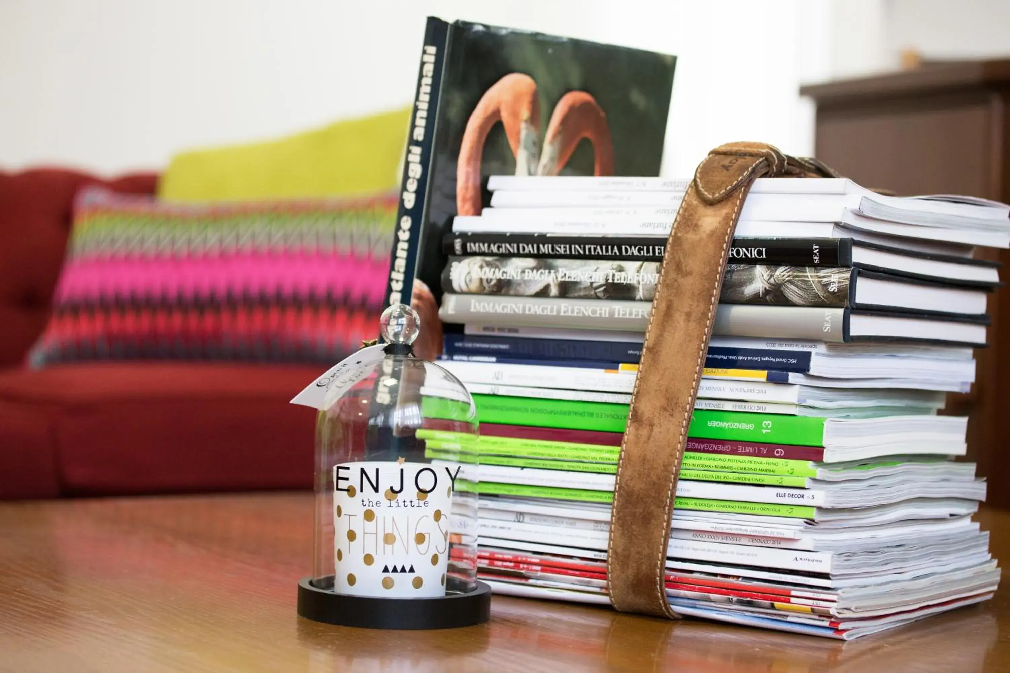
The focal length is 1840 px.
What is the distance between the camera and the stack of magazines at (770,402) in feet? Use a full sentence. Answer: The range from the camera to the stack of magazines at (770,402) is 3.6 ft.
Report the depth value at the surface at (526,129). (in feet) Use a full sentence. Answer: Seen from the camera, the surface at (526,129) lies at a depth of 4.3 ft.
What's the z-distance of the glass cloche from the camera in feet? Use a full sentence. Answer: In this image, the depth of the glass cloche is roughly 3.5 ft.
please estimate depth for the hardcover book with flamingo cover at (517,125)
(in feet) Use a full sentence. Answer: The distance between the lens and the hardcover book with flamingo cover at (517,125) is 4.3 ft.
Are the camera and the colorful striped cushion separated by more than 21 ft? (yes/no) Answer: No
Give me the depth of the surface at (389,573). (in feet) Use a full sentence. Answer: The estimated depth of the surface at (389,573) from the camera is 3.4 ft.
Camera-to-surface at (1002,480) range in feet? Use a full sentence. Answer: Seen from the camera, the surface at (1002,480) lies at a depth of 7.7 ft.
